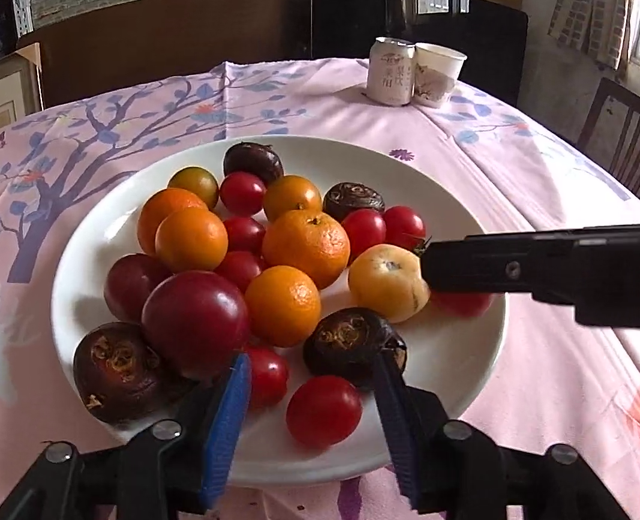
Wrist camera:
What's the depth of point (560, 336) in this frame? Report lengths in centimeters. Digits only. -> 20.0
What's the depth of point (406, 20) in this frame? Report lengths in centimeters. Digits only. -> 103.7
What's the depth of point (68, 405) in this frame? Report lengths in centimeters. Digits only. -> 14.9
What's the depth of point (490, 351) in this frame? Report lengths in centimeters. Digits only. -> 15.2
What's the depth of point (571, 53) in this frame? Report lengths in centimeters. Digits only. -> 106.1
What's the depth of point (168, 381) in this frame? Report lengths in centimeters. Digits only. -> 12.5
